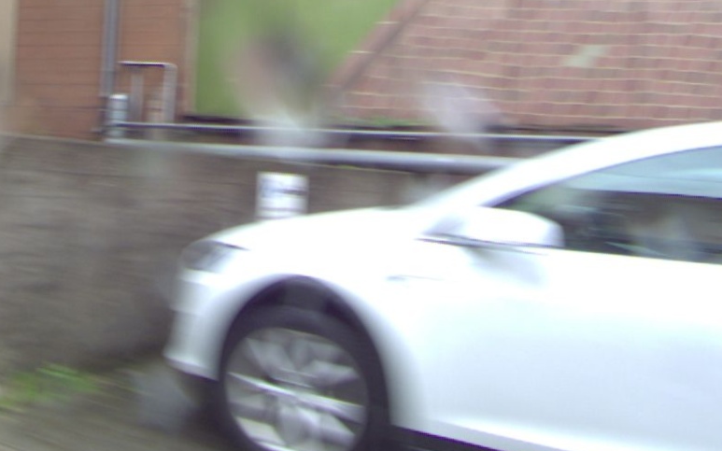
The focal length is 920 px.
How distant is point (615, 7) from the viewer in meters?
10.2

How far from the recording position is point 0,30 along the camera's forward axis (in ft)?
37.2

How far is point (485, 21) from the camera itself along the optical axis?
1048 centimetres

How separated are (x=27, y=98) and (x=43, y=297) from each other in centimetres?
752

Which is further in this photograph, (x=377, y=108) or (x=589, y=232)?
(x=377, y=108)

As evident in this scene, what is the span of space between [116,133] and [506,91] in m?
4.51

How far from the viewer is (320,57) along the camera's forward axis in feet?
35.6

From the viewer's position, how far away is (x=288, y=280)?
13.0ft

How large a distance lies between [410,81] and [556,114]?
1.60 metres

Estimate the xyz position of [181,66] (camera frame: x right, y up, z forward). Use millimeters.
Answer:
(-2174, 1847, 10906)

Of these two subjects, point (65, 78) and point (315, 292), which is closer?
point (315, 292)

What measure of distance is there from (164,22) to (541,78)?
14.4 feet

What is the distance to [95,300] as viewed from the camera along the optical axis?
4.93 metres

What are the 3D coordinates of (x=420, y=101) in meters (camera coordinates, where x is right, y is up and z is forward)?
(0.64, 1.36, 10.64)

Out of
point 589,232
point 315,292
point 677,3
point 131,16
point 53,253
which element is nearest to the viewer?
point 589,232

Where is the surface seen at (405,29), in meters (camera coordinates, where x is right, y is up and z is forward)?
(0.48, 2.15, 10.65)

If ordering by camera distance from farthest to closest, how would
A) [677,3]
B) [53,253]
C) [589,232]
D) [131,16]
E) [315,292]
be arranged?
[131,16], [677,3], [53,253], [315,292], [589,232]

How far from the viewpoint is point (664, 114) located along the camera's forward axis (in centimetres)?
1019

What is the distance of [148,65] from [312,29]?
2.06 meters

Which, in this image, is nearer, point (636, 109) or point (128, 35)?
point (636, 109)

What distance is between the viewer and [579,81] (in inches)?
407

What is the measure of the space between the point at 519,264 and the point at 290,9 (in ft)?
25.6

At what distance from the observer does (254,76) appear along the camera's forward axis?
11.0 metres
